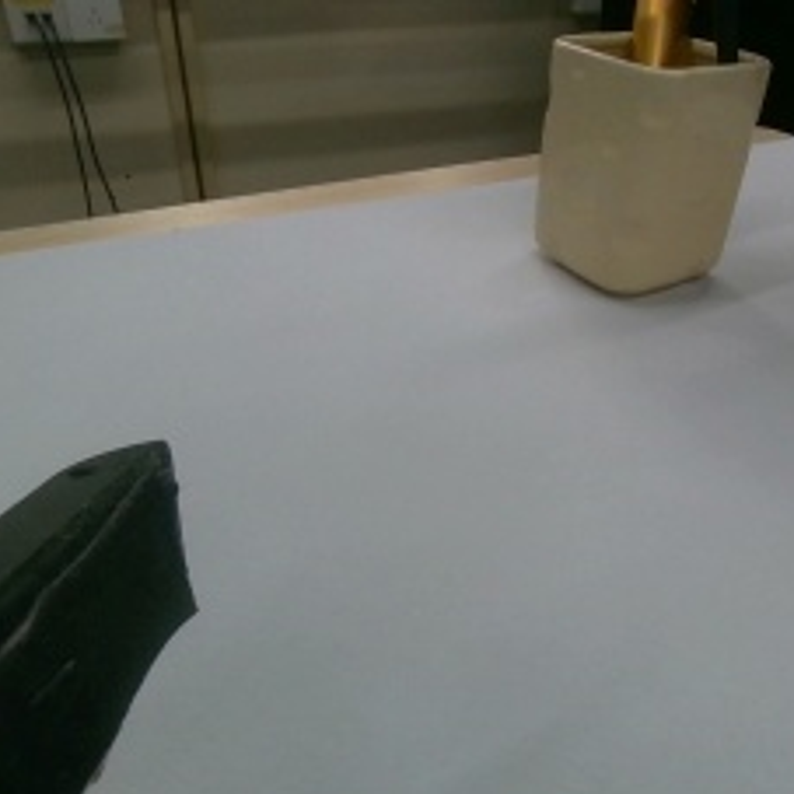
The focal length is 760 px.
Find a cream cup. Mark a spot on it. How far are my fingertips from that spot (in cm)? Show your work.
Where the fingertips would meet: at (524, 471), depth ≈ 11.4 cm
Cream cup: at (645, 166), depth ≈ 33.6 cm
Forward = object depth - fingertip depth = 33.6 - 11.4 = 22.2 cm
Right of the fingertips ≈ 7.3 cm
Down from the fingertips ≈ -12.0 cm
Distance = √(forward² + right² + down²) = √(22.2² + 7.3² + (-12.0)²) = 26.3 cm
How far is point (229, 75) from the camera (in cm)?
140.1
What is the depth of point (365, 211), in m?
0.456
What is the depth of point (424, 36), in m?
1.567
